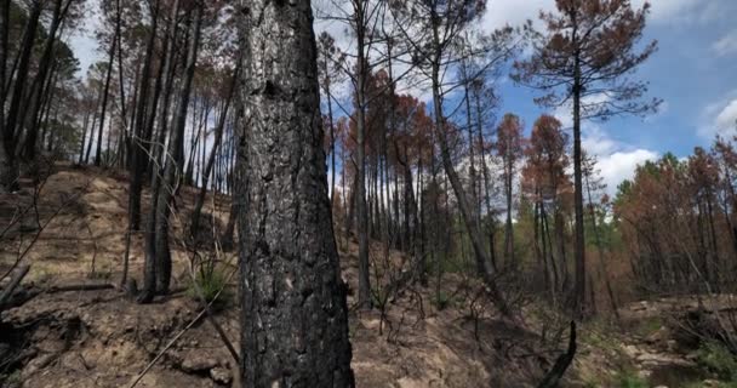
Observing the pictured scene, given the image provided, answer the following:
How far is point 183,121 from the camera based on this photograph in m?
5.00

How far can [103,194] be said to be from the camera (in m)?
8.84

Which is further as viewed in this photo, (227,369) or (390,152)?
(390,152)

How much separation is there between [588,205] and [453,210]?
29.6 feet

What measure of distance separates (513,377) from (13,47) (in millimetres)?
16893

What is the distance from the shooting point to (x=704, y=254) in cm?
543

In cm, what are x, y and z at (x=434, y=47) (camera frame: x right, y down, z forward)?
(130, -287, 780)

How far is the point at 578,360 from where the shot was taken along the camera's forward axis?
617 cm

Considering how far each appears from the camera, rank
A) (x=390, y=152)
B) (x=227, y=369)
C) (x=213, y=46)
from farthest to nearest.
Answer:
(x=390, y=152) → (x=213, y=46) → (x=227, y=369)

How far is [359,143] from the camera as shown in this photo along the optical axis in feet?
19.1

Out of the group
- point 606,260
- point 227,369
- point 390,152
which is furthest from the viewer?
point 606,260

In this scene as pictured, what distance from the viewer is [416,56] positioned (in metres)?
7.28

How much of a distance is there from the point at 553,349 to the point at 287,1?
5.85m

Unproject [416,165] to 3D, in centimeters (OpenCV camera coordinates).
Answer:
(213, -127, 1764)

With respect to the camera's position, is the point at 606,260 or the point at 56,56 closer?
the point at 56,56

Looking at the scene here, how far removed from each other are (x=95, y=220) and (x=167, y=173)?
394 centimetres

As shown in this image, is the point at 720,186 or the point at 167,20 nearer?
the point at 167,20

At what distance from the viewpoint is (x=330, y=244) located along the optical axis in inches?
54.7

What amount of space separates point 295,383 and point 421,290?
6.41 meters

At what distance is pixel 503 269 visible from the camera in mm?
6418

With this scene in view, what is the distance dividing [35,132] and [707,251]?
47.5 feet

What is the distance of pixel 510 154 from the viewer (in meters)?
19.8

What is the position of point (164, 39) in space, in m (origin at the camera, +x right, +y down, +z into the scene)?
(-3.11, -2.35, 6.04)
